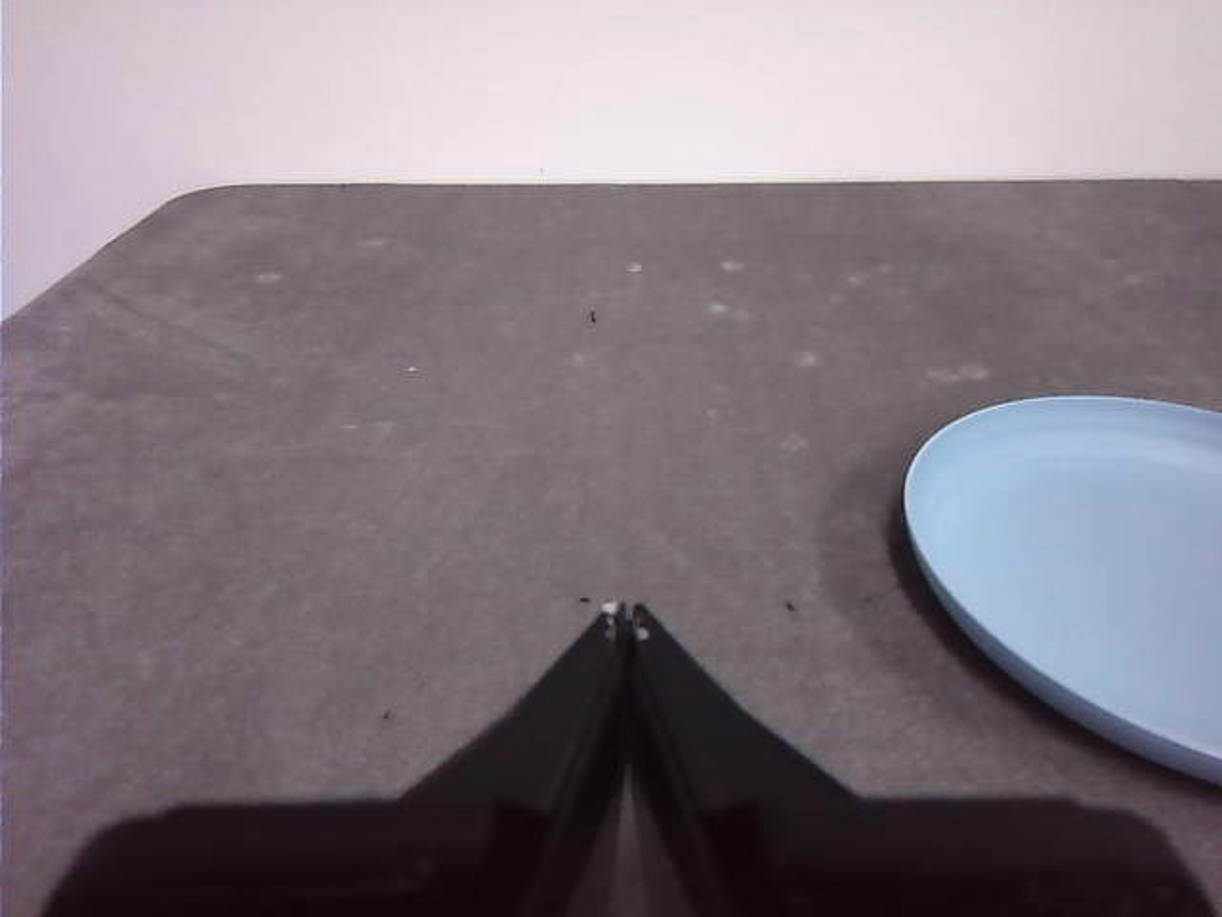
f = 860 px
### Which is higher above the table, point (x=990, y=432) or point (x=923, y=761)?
point (x=990, y=432)

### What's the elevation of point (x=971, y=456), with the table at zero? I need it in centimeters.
about 1.8 cm

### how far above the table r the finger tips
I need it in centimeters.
about 11.8 cm

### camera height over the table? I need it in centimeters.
about 21.4 cm

